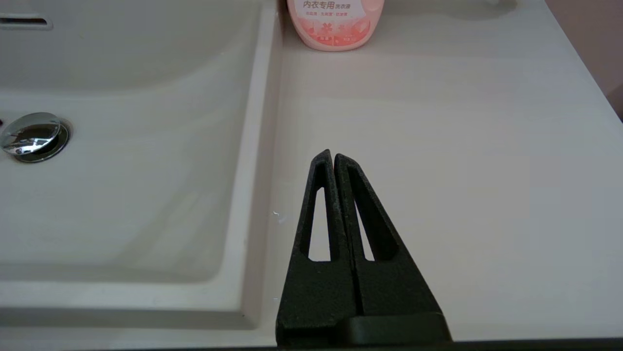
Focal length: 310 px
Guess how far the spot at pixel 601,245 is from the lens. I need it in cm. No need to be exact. It's about 23cm away.
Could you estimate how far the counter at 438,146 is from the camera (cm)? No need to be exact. The counter at 438,146 sits about 27cm away.
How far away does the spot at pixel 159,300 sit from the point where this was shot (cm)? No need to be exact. I'd say 17cm.
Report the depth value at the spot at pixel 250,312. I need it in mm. It's 189mm away.
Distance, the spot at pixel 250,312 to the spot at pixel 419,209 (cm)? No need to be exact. It's about 15cm.
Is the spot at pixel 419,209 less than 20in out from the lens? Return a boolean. true
